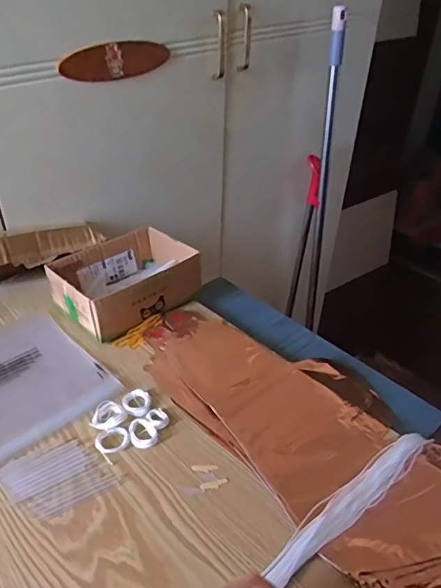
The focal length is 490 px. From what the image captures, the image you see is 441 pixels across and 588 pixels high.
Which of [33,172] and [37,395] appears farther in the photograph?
[33,172]

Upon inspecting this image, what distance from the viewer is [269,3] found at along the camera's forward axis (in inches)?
45.67

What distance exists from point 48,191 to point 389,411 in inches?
23.88

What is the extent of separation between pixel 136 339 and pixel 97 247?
0.17m

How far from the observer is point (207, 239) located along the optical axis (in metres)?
1.06

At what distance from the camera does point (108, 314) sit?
0.62m

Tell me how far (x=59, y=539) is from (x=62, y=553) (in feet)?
0.05

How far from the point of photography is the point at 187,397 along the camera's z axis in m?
0.56

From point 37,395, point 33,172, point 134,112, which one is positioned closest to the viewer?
point 37,395

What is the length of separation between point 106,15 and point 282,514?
87.1cm

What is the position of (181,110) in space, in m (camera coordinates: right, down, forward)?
(-0.071, -0.325, 0.897)

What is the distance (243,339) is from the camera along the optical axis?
64.2 centimetres

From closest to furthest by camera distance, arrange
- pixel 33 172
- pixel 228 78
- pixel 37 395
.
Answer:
pixel 37 395
pixel 33 172
pixel 228 78

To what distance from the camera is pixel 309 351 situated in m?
0.68

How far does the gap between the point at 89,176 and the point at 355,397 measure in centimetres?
56.4

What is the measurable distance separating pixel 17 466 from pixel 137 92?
2.031 feet

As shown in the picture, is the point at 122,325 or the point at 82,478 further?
the point at 122,325

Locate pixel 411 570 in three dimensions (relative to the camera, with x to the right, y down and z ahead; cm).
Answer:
(16.5, 23.9, 40.7)

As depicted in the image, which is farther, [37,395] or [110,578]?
[37,395]

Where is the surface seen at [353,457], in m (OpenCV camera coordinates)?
(0.140, 0.173, 0.505)

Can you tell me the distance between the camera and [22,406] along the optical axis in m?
0.55

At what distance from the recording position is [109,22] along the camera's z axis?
2.962 ft

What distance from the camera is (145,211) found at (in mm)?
940
